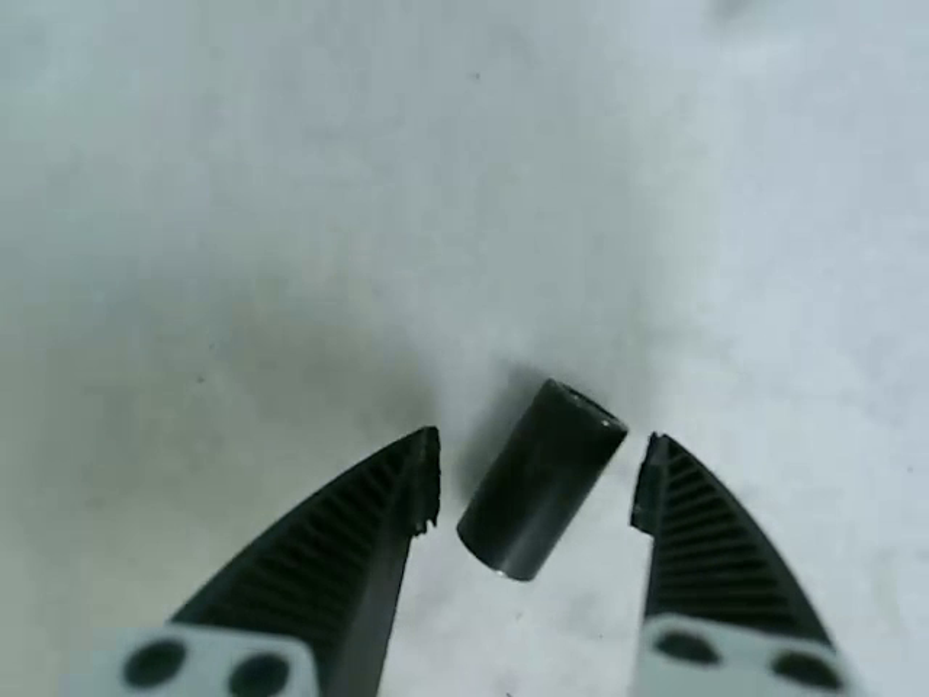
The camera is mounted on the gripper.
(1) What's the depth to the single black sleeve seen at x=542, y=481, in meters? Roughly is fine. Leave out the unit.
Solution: 0.12
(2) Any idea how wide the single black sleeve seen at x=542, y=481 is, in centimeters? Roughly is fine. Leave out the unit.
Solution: 2
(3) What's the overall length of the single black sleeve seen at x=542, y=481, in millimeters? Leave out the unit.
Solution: 36
